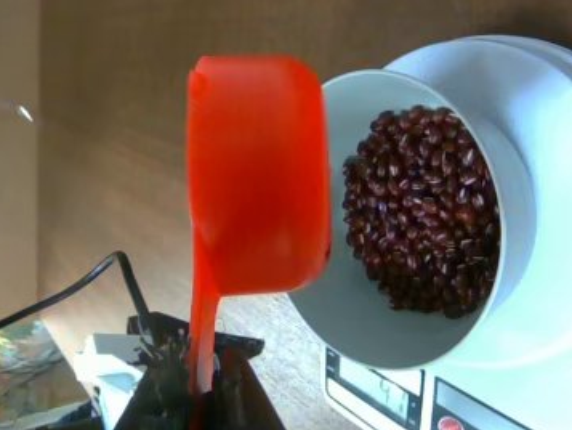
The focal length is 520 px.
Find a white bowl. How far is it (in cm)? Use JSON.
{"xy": [386, 337], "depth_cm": 22.7}
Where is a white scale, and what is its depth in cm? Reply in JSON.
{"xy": [529, 408], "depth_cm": 21.8}
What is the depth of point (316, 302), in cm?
24.8
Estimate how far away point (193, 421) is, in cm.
6.7
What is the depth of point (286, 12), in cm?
37.0
